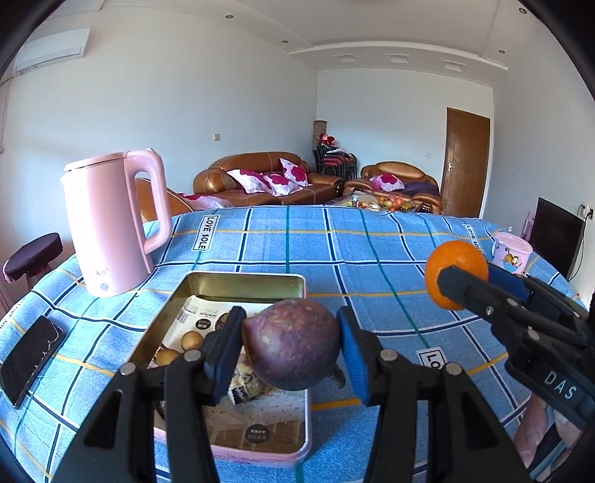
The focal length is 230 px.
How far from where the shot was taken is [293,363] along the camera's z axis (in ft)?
0.285

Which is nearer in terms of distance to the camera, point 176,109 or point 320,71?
point 176,109

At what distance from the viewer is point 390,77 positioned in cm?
296.4

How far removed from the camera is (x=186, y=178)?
225.9cm

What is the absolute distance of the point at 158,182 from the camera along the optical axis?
0.288m

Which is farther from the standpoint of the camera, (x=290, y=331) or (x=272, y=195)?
(x=272, y=195)

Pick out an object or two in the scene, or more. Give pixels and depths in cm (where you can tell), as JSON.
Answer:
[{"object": "round purple fruit", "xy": [294, 344], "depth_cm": 8.9}, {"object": "open pink-rimmed tin", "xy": [242, 286], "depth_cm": 27.7}, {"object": "dark phone", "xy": [30, 357]}, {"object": "pink kettle", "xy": [112, 223], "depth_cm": 25.3}]

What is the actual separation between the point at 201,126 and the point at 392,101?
3.328 metres

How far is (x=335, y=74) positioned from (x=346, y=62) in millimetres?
443

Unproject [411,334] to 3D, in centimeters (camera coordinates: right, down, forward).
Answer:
(14.3, 9.5, 23.0)

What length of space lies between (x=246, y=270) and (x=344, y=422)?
25.8cm

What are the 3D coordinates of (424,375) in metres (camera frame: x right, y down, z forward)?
(0.050, 0.045, 0.065)

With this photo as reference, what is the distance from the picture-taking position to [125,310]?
0.247 meters

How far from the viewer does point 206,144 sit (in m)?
2.329

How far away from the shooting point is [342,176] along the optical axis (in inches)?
146.12

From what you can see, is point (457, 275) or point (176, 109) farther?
point (176, 109)

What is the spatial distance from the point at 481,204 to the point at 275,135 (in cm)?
385.9

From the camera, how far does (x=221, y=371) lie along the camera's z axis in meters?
0.072
